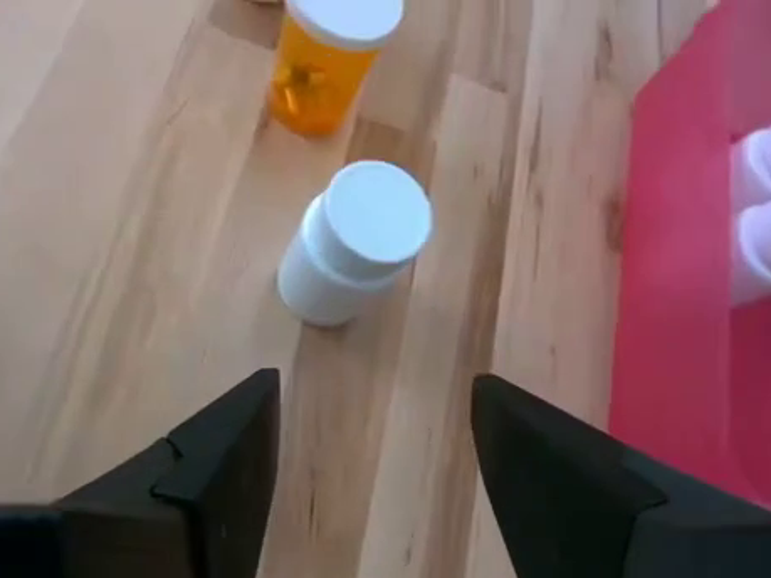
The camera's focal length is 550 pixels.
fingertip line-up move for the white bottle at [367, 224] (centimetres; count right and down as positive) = 0.0, -2.2
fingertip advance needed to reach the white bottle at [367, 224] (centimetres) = 7.0
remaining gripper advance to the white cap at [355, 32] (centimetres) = 12.2
